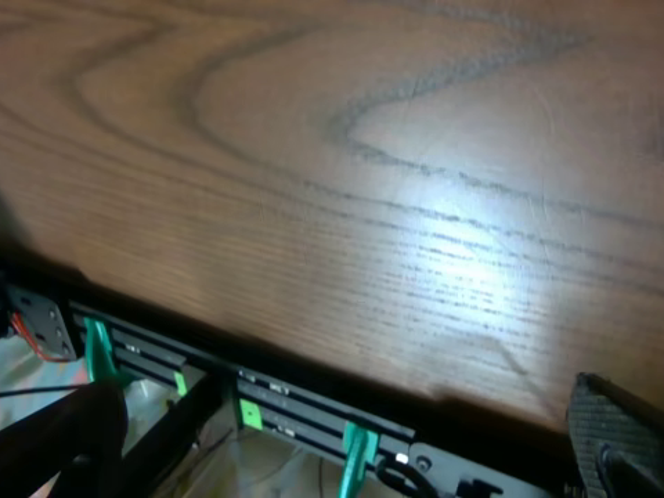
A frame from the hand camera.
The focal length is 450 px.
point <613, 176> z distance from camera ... 0.171 m
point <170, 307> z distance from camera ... 0.347 m
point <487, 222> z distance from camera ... 0.203 m
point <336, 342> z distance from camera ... 0.281 m
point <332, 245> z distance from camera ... 0.249 m
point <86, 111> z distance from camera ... 0.293 m
